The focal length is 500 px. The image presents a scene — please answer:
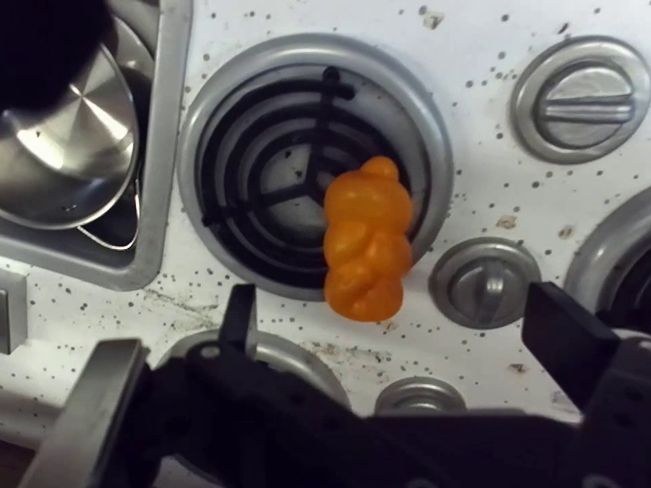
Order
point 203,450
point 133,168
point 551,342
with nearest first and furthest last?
1. point 203,450
2. point 551,342
3. point 133,168

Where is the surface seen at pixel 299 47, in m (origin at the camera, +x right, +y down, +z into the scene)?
(-0.011, -0.084, 0.212)

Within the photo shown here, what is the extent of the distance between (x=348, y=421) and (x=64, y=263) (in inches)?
9.97

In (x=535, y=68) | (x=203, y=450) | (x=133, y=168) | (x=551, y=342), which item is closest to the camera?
(x=203, y=450)

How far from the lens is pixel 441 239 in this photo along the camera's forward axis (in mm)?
254

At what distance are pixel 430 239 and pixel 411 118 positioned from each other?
60 mm

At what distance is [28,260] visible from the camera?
11.31 inches

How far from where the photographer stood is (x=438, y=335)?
11.10 inches

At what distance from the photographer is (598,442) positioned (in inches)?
3.08

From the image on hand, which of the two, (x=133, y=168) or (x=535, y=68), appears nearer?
(x=535, y=68)

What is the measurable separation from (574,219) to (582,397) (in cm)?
13.1

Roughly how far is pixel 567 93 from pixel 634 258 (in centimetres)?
8.7

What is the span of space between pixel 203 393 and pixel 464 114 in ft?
0.566

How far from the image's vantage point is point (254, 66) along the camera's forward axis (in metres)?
0.216

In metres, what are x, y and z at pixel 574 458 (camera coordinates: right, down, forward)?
(0.037, 0.032, 0.075)

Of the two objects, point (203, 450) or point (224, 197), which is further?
point (224, 197)

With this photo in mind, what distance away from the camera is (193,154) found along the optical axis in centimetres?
23.5

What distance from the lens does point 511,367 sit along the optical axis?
286mm

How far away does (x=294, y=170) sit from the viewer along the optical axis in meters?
0.239

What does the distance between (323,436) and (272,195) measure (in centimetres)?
17.4

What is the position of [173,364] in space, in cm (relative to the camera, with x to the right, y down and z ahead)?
(-3.6, 2.8, 11.5)

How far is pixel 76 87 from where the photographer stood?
0.244 meters

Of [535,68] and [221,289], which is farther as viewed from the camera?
[221,289]
